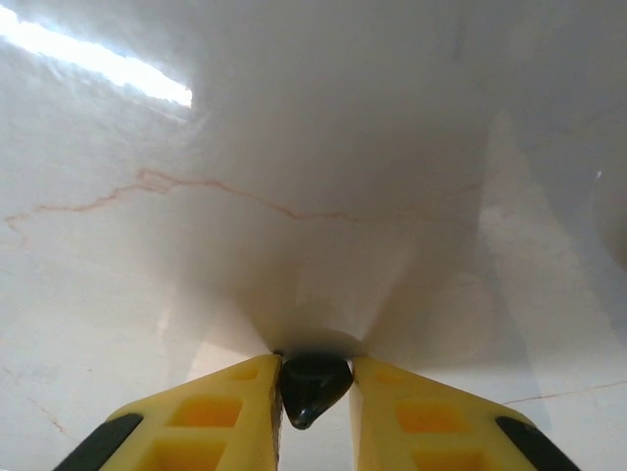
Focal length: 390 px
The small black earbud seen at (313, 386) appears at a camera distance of 81mm.
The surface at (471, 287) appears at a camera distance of 67mm.
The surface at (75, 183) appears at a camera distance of 54mm.
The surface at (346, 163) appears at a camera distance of 49mm.
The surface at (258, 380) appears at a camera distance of 76mm.
